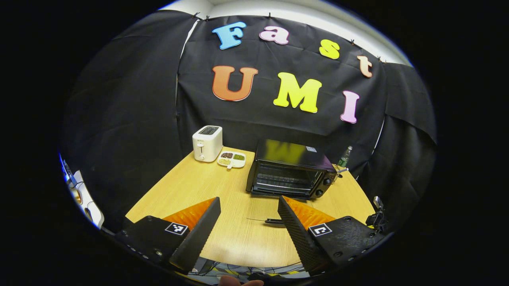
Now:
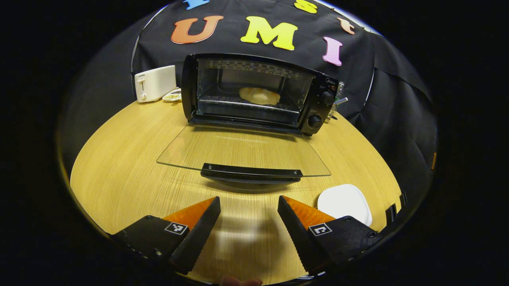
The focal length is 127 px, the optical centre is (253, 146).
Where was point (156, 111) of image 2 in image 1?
[216, 174]
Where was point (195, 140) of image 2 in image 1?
[253, 203]
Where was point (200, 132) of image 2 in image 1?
[255, 198]
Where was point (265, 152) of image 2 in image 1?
hidden
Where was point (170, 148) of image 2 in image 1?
[240, 208]
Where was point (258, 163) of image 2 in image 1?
hidden
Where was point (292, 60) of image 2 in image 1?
[314, 124]
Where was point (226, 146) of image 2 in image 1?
[270, 208]
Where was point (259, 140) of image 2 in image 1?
hidden
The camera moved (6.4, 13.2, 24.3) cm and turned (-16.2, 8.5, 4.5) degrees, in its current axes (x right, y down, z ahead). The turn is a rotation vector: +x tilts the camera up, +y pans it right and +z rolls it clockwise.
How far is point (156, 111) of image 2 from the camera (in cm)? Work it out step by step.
Same point in image 1: (216, 174)
Lens distortion: too large to triangulate
Depth by eye ≈ 30.1 cm
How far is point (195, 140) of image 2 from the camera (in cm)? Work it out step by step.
Same point in image 1: (253, 203)
Lens distortion: too large to triangulate
Depth by eye ≈ 23.9 cm
